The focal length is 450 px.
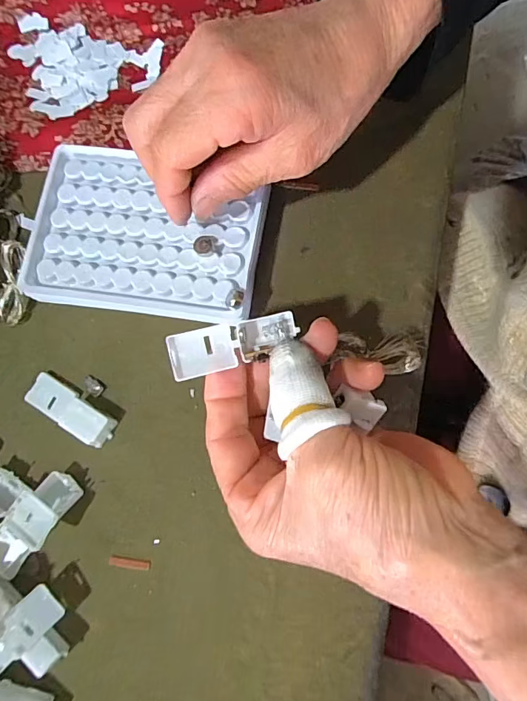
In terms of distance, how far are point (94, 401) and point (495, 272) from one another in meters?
0.277

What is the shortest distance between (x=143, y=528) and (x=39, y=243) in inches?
6.76

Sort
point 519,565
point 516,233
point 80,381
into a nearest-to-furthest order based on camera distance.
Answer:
1. point 519,565
2. point 80,381
3. point 516,233

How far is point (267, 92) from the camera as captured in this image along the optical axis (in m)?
0.172

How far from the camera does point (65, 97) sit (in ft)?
0.974

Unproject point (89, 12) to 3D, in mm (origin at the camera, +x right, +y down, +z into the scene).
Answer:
(-119, -231, 307)

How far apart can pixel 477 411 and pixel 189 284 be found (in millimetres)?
189

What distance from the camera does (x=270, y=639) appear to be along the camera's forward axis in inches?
8.79

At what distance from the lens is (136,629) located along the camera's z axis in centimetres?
22.9

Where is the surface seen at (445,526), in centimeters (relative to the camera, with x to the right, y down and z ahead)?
(6.2, 6.0, 15.4)

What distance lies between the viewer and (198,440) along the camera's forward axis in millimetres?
250

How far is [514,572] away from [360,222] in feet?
0.629

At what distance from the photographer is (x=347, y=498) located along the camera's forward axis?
0.151m

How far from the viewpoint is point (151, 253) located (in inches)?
9.92

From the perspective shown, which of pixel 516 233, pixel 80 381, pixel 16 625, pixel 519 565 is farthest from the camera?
pixel 516 233

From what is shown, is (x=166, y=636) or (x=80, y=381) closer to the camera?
(x=166, y=636)

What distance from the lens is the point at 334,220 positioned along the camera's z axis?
270 millimetres

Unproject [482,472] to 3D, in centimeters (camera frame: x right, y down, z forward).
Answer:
(13.6, 7.6, 28.1)

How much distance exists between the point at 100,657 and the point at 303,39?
29.9 centimetres

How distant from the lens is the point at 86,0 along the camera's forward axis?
1.002 feet

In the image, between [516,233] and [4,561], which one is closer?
[4,561]

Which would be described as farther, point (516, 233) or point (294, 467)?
point (516, 233)

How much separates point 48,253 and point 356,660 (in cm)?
26.9
